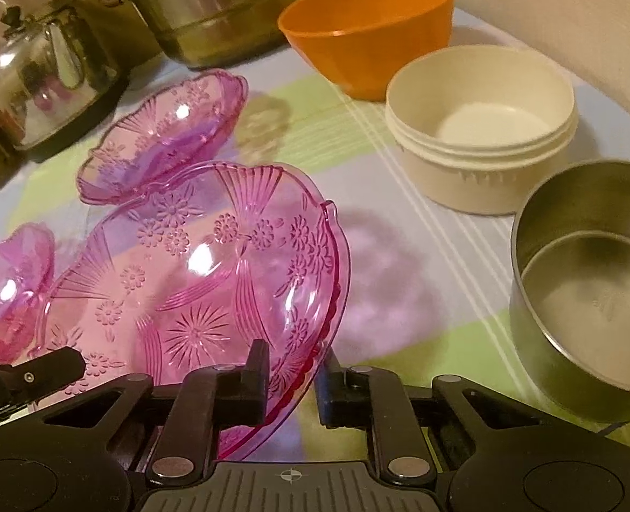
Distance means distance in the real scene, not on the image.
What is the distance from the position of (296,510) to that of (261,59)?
47.8 cm

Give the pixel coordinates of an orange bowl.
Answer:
(366, 26)

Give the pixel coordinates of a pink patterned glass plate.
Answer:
[195,270]

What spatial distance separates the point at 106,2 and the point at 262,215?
1.722 ft

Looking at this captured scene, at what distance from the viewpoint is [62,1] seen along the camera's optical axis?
41.6 cm

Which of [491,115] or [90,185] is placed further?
[90,185]

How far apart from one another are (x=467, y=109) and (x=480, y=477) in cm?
26.2

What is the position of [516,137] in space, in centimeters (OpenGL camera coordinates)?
(13.1, 7.5, -22.7)

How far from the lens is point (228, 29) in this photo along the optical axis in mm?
401

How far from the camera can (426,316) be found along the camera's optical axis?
182mm

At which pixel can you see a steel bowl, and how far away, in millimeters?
[615,290], 153 millimeters

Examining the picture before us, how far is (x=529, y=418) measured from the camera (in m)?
0.069

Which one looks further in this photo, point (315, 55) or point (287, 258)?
point (315, 55)

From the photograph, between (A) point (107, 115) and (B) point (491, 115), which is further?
(A) point (107, 115)

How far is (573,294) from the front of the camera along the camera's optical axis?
0.528 ft

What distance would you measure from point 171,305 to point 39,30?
0.505 metres

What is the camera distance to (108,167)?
357 millimetres

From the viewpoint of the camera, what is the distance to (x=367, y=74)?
0.264m

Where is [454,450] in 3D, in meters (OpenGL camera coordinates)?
(0.028, -0.038, -0.069)

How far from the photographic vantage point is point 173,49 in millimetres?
435
